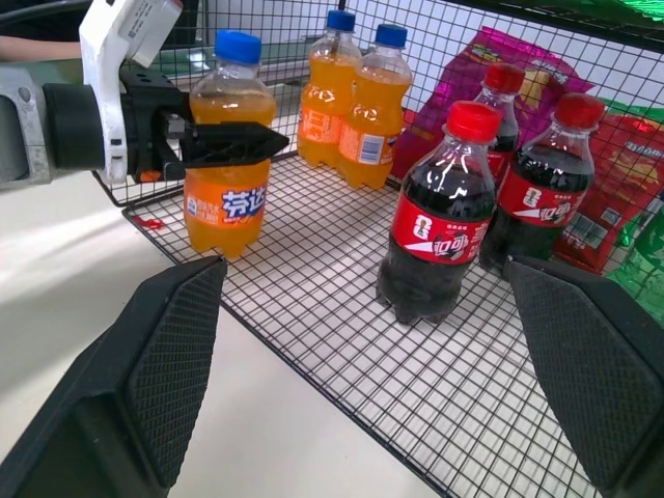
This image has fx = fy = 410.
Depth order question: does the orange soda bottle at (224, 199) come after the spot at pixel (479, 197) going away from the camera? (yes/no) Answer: yes
